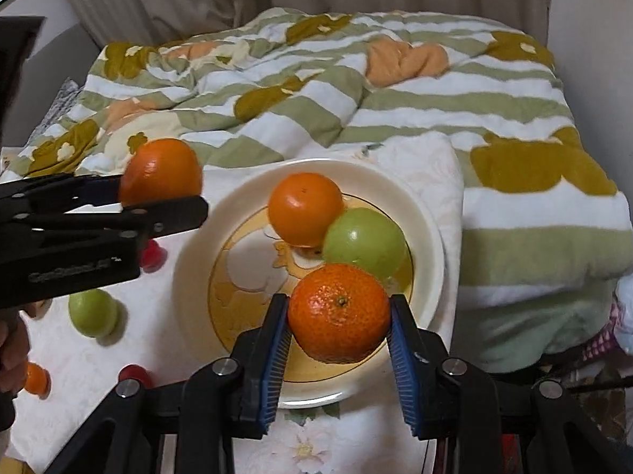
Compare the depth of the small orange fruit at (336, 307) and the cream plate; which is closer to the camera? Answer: small orange fruit
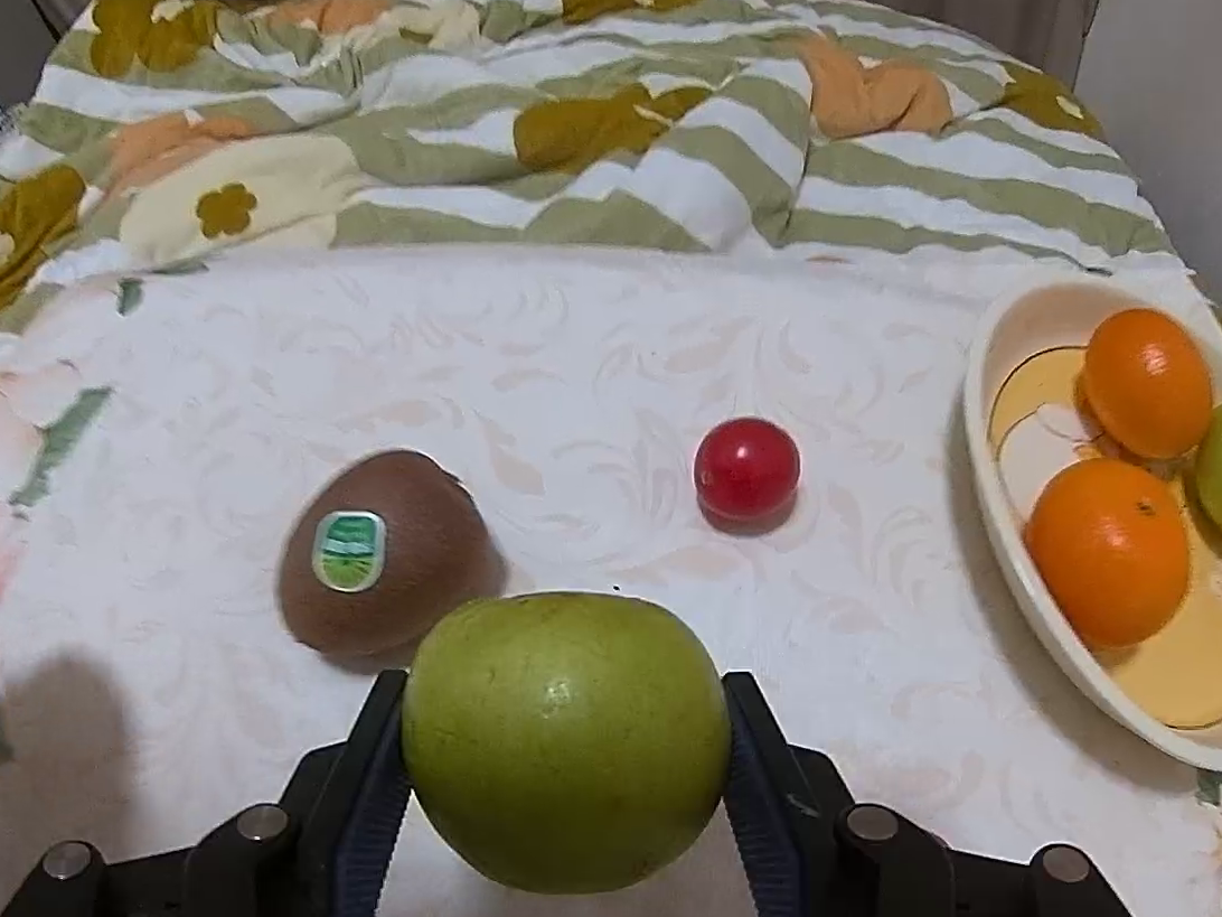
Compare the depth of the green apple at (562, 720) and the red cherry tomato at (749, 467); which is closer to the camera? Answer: green apple
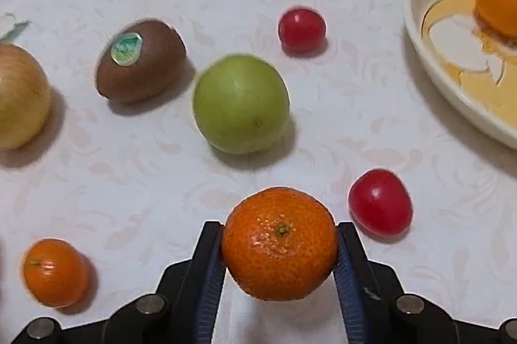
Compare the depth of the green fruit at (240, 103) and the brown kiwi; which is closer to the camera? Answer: green fruit
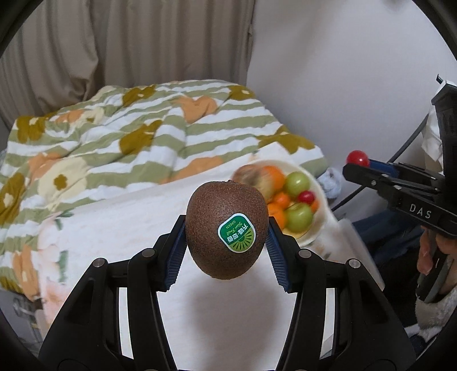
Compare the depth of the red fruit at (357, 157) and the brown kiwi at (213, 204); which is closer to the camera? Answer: brown kiwi
